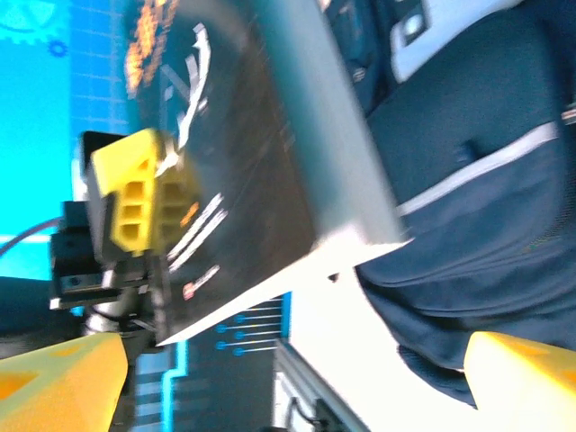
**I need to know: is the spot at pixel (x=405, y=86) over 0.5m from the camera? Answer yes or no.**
No.

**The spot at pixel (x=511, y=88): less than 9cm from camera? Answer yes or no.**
No.

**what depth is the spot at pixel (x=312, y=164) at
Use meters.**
Relative to the camera, the spot at pixel (x=312, y=164) sits at a depth of 0.090m.

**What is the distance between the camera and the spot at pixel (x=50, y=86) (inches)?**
The range from the camera to the spot at pixel (x=50, y=86) is 23.6in.

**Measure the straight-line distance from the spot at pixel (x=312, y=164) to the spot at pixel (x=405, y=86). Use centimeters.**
The distance separating the spot at pixel (x=312, y=164) and the spot at pixel (x=405, y=86) is roughly 24.5cm.

